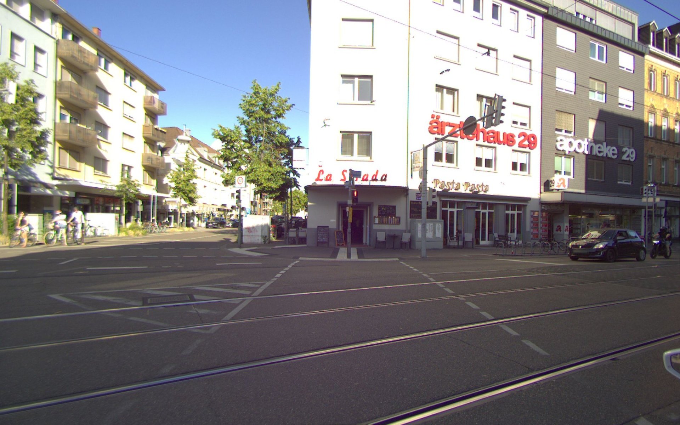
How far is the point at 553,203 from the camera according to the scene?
2565 cm

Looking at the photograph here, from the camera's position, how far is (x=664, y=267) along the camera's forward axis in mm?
12114

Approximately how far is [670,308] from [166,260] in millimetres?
13078

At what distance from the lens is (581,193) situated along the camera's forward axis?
24.3 meters

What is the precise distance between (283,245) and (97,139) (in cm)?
2419

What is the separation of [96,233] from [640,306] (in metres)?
29.5

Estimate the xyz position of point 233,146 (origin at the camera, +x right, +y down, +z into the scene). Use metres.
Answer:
(-7.24, -4.37, 23.12)

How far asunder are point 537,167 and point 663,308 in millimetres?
20900

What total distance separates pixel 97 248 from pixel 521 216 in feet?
81.4

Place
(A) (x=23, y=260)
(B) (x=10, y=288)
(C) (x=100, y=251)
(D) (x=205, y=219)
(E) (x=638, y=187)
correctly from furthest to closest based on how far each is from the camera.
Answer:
(D) (x=205, y=219) → (E) (x=638, y=187) → (C) (x=100, y=251) → (A) (x=23, y=260) → (B) (x=10, y=288)

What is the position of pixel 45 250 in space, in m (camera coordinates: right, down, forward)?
(-11.93, 1.36, 13.98)

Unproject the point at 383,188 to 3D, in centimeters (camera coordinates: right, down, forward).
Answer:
(231, -145, 1968)

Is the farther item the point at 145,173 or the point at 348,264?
the point at 145,173

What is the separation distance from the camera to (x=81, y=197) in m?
29.6

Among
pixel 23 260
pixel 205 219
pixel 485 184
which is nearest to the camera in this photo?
pixel 23 260

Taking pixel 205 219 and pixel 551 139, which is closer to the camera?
pixel 551 139

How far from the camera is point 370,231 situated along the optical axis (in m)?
19.7

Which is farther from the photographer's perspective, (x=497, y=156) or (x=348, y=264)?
(x=497, y=156)

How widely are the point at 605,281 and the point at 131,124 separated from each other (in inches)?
1634

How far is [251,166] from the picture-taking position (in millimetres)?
23212

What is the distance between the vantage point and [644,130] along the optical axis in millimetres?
31267

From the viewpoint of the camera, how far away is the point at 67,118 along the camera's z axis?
28003mm

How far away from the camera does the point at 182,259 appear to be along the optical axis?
12.0m
